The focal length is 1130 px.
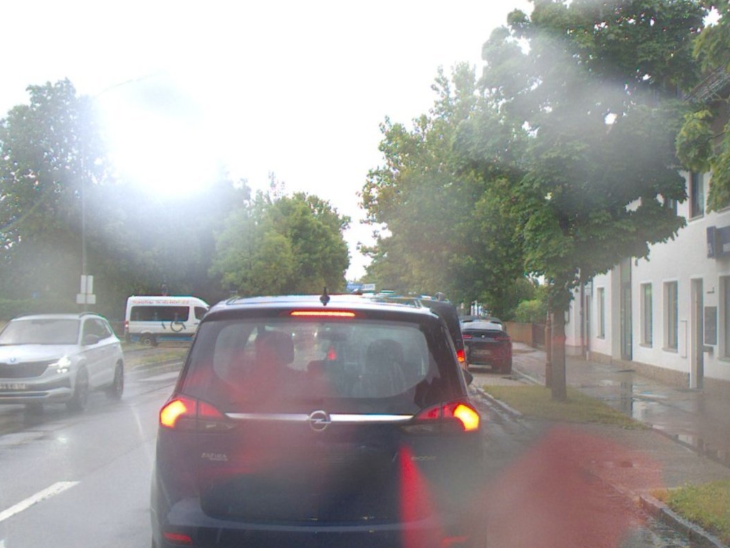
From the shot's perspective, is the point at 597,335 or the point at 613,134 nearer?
the point at 613,134

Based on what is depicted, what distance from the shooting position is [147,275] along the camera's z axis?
48596 mm

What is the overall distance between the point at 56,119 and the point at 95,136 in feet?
5.97

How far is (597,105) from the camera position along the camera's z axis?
790 inches

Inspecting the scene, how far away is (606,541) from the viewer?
311 inches

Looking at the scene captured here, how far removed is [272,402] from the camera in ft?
17.8

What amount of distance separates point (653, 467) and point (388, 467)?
7362mm

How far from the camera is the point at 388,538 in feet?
17.7

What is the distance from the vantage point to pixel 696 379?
82.5 feet

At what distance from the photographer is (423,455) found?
5416 mm

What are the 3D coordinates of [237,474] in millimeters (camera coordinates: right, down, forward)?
(-611, 916, 5414)

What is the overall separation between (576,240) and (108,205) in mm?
33776

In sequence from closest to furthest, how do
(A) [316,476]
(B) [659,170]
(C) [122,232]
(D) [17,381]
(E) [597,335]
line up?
1. (A) [316,476]
2. (D) [17,381]
3. (B) [659,170]
4. (E) [597,335]
5. (C) [122,232]

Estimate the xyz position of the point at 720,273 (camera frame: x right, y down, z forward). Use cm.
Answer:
(730, -2, 2289)

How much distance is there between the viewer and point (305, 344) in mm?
5474

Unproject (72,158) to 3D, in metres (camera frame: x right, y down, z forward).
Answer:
(-12.36, -4.65, 48.41)

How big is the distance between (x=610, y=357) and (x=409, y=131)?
15.0m

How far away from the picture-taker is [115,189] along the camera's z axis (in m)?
47.3

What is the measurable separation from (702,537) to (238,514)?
13.0 feet

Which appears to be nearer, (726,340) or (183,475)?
(183,475)

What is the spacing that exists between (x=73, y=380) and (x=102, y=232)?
29876mm

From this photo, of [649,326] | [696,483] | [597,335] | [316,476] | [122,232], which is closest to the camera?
[316,476]
